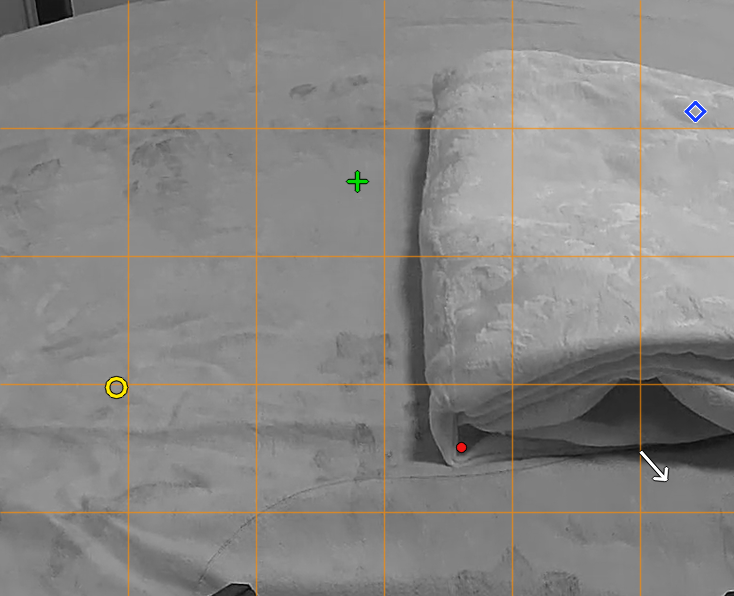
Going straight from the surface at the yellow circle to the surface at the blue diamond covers 26cm.
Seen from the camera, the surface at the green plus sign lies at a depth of 31cm.
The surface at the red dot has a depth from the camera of 18cm.
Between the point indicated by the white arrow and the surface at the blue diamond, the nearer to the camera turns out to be the point indicated by the white arrow.
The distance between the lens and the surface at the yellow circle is 21cm.
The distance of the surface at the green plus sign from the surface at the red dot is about 17cm.
